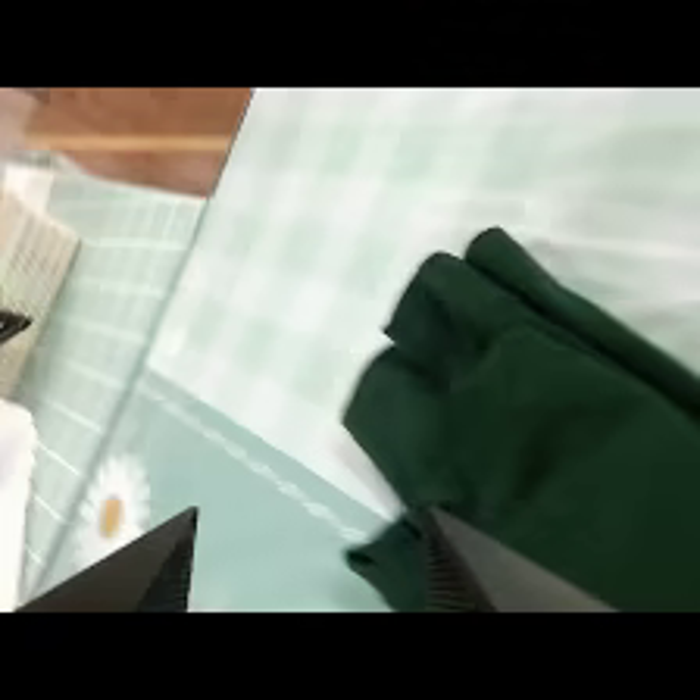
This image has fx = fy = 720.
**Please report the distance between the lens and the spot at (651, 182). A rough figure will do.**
Its depth is about 33 cm.

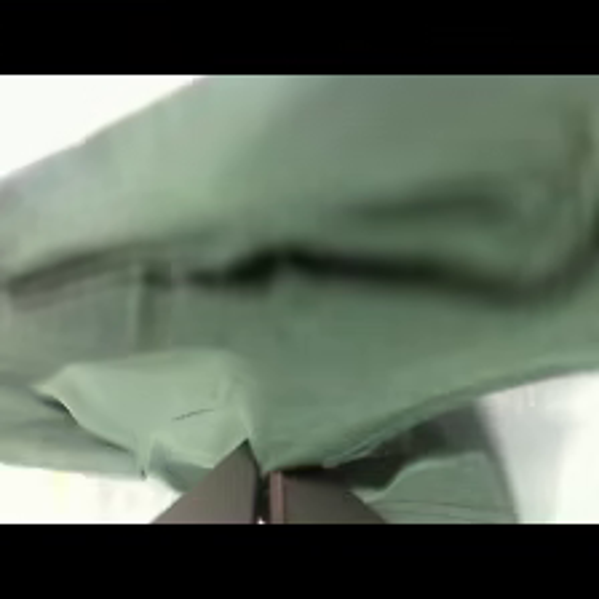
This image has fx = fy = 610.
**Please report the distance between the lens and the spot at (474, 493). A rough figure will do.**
Its depth is about 30 cm.

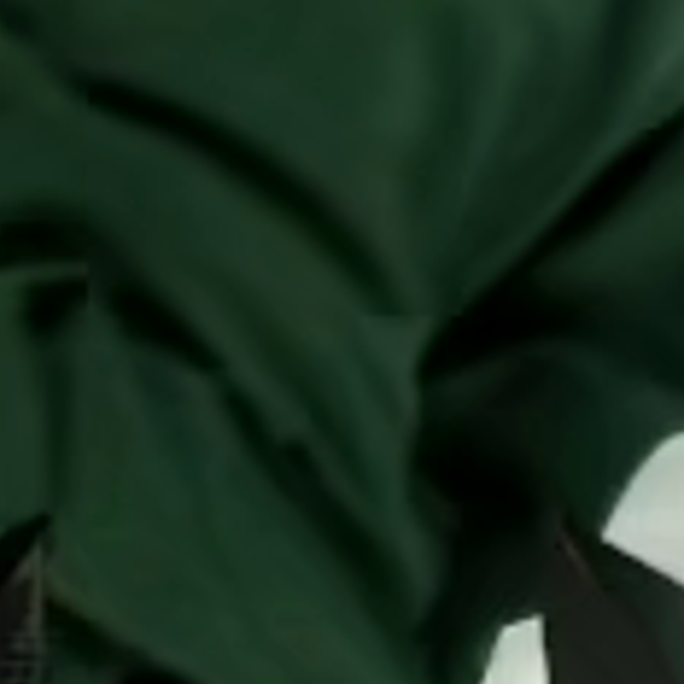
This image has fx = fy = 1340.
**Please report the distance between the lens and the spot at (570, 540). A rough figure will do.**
Its depth is about 19 cm.

